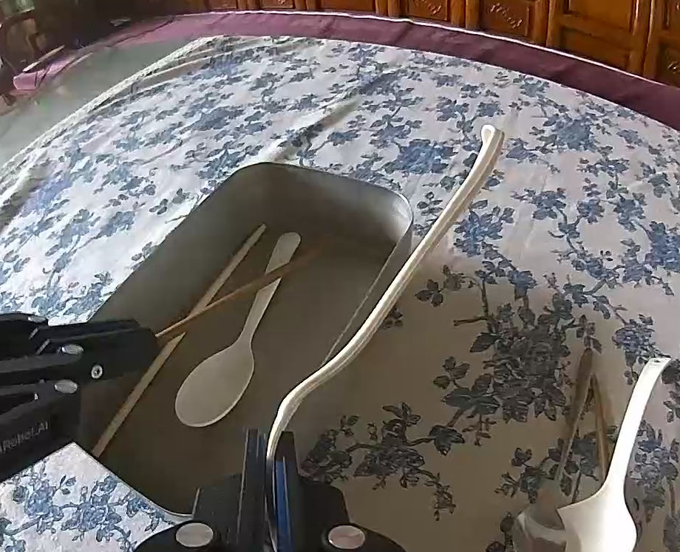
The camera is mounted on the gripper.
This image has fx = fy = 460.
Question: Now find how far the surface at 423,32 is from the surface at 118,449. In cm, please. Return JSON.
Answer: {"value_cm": 110.2}

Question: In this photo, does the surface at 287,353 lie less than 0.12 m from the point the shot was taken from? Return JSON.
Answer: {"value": false}

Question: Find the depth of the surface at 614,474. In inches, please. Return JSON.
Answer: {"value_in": 7.1}

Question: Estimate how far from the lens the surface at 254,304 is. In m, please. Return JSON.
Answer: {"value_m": 0.275}

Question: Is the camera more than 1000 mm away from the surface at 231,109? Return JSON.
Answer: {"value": false}

